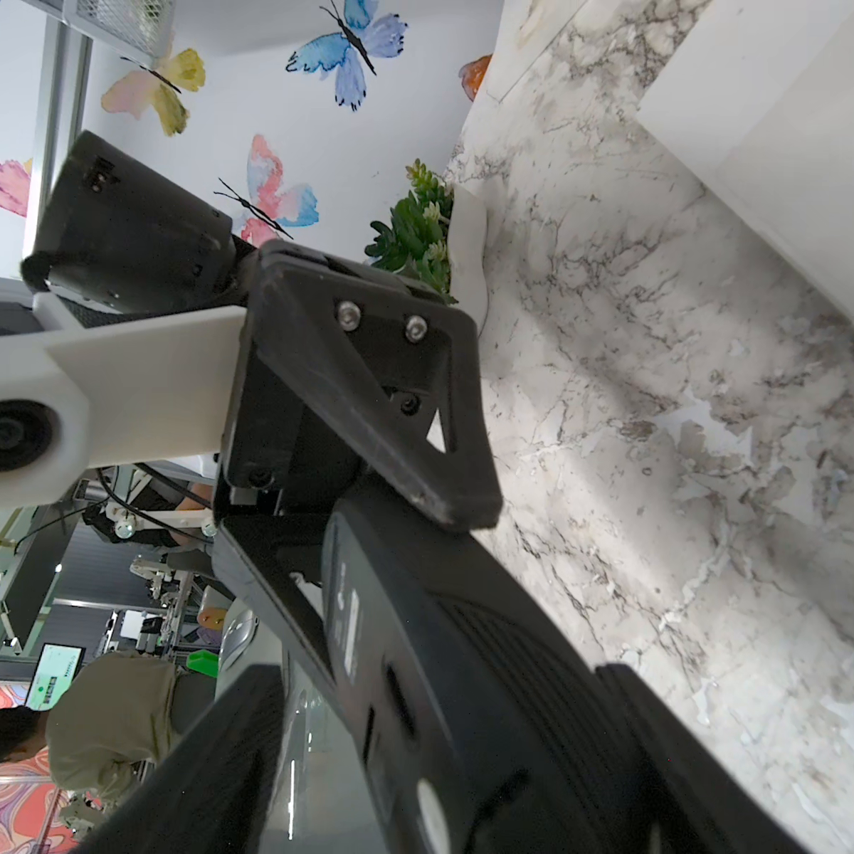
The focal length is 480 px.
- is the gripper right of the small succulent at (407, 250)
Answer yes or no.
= Yes.
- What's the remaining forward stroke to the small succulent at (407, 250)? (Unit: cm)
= 33.5
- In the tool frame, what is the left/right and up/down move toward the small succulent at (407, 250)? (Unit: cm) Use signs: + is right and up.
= (-1.5, 3.3)
